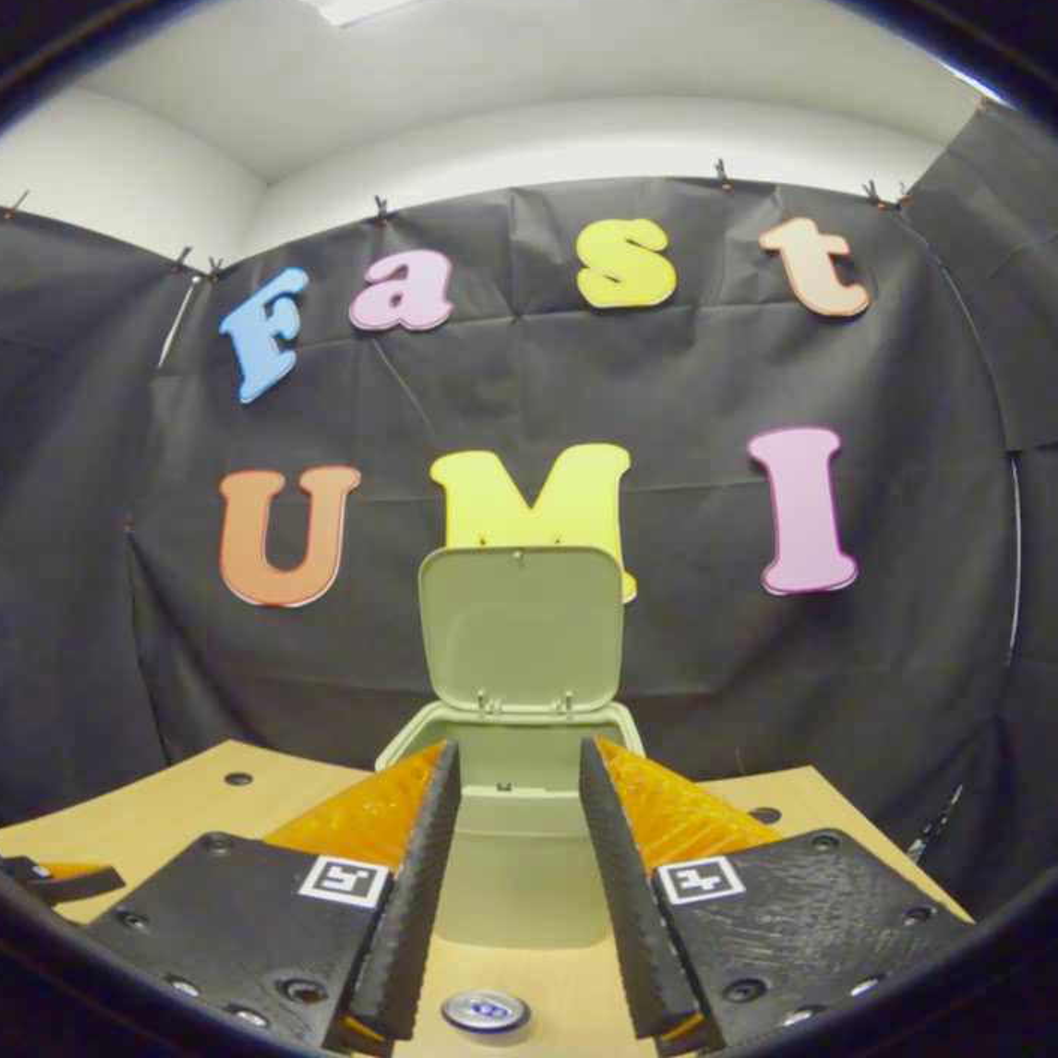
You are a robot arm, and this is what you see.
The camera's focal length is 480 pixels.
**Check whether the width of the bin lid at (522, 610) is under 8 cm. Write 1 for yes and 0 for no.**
0

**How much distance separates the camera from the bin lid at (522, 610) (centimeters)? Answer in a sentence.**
From the lens, the bin lid at (522, 610) is about 46.0 cm away.

